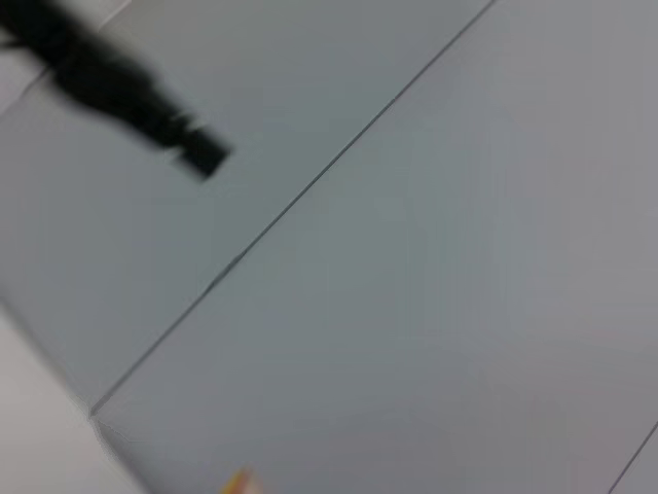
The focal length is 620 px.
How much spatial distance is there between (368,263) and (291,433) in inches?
7.05

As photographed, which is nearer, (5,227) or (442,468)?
(442,468)

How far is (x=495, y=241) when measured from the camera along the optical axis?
611mm

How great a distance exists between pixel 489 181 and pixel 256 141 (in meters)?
0.27

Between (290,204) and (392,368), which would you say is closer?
(392,368)

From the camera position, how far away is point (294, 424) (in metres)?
0.57

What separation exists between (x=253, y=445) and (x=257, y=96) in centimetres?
40.0

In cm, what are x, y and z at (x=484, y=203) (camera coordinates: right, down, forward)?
(15.0, -4.6, 63.1)

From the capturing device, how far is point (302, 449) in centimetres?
56.3

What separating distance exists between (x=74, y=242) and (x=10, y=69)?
0.872 feet

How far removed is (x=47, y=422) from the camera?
571 mm

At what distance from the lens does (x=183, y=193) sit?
70.3 centimetres

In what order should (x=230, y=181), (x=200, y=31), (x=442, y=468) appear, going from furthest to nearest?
(x=200, y=31) > (x=230, y=181) > (x=442, y=468)

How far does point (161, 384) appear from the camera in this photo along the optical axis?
0.61 m

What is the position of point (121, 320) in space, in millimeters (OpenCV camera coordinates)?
(-223, 75, 652)

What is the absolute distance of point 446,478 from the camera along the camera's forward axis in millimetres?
532

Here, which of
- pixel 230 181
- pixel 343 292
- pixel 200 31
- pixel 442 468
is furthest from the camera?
pixel 200 31

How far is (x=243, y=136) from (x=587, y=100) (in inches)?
14.86

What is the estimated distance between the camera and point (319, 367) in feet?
1.94

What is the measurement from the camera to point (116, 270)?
0.68 m

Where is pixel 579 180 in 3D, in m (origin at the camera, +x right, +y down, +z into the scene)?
(0.241, -0.067, 0.623)

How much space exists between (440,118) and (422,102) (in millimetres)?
31
